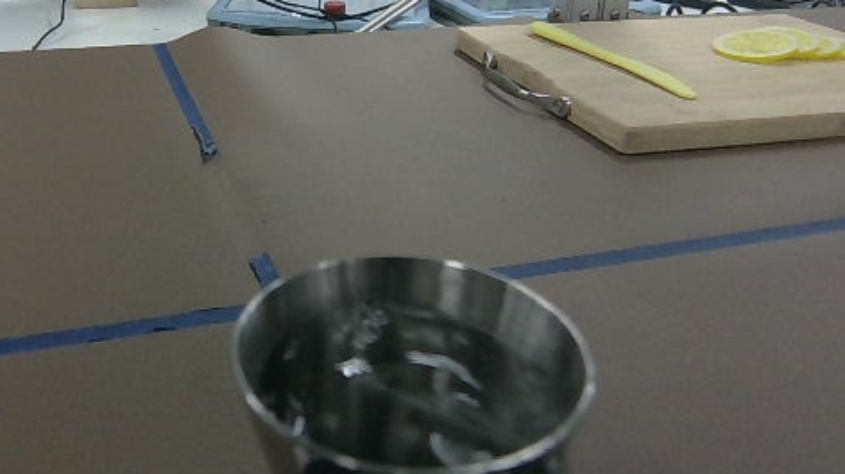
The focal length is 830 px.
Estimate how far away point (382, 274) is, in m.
0.154
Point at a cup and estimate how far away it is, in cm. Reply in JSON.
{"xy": [418, 392], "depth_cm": 15.6}
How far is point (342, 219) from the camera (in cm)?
40.1
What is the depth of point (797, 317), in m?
0.330
